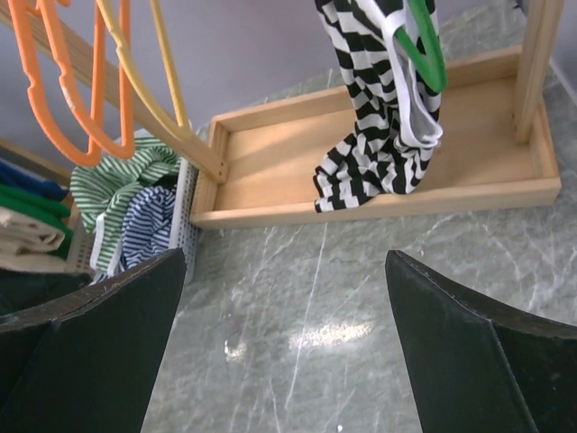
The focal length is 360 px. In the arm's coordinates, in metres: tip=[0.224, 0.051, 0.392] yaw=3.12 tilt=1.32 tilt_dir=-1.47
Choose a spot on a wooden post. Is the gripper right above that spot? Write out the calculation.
Wooden post: at (544, 18)
Spot straight below the gripper: (416, 337)
Error right in the image ≈ 0.179 m
Error up in the image ≈ 0.261 m
Image right, in the arm's axes = (cos(yaw), sin(yaw)) = (cos(3.12), sin(3.12)) = (-1.000, 0.022)
Image up, in the arm's axes = (-sin(yaw), cos(yaw)) = (-0.022, -1.000)
Move = error right × image right + error up × image up = 0.179 × (-1.000, 0.022) + 0.261 × (-0.022, -1.000) = (-0.185, -0.257) m
New position = tip + move = (0.224, 0.051) + (-0.185, -0.257) = (0.039, -0.206) m
Distance to move = √((-0.185)² + (-0.257)²) = 0.317 m
Lined up (within 0.02 m)? 0.317 ≥ 0.02, so no
